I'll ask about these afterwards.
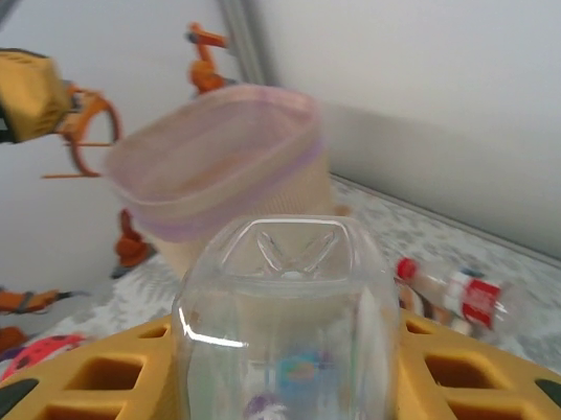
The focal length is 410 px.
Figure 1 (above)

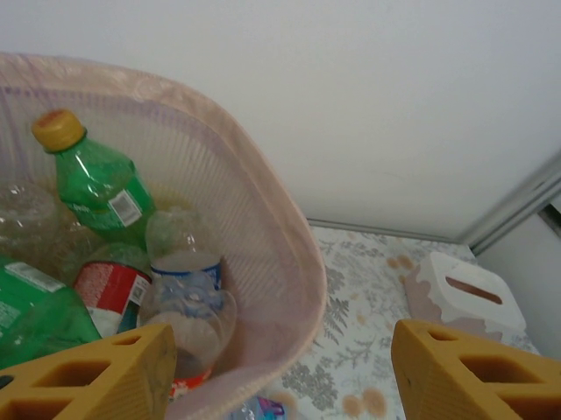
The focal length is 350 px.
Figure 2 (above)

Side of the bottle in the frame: left.
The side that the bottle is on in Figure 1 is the right.
